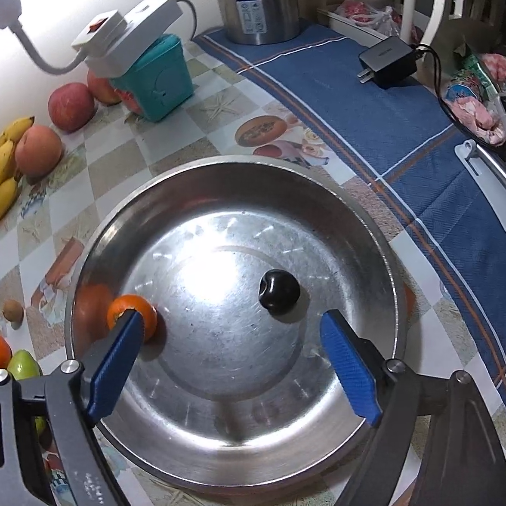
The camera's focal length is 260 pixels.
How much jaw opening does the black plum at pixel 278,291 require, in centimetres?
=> Around 2.9 centimetres across.
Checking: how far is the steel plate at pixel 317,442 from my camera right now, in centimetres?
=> It's about 11.9 centimetres away.
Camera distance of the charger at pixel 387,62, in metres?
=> It's roughly 0.207 metres from the lens.
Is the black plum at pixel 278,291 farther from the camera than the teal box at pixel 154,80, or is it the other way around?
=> The teal box.
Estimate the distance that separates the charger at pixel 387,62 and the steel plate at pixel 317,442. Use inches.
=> About 14.1 inches.
